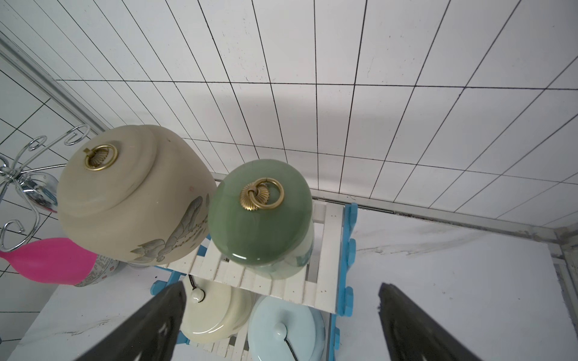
Looking down the gripper's axis, the fingertips are behind the green jar by 0.054 m.
The sideways correction needed to align the end effector with the green jar is 0.014 m left.
The gripper's vertical error to the green jar, expressed in its own frame, is 0.013 m up.
